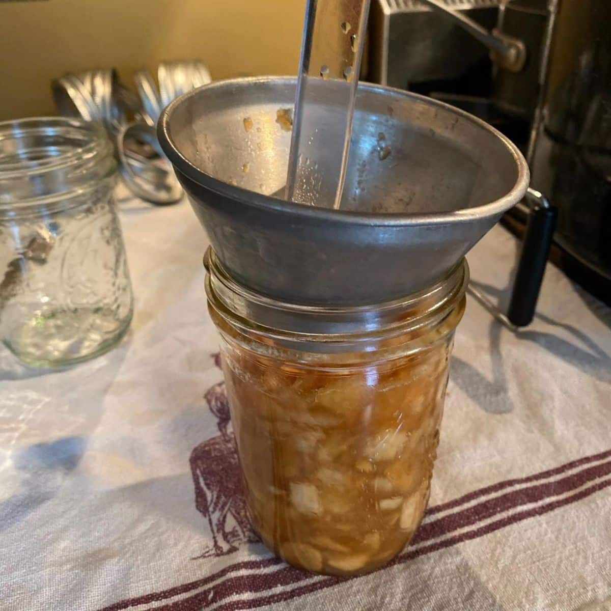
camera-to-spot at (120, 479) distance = 43.4 cm
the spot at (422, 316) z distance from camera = 34.3 cm
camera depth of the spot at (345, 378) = 35.1 cm
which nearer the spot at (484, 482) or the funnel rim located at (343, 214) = the funnel rim located at (343, 214)
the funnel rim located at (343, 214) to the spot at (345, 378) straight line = 8.4 cm
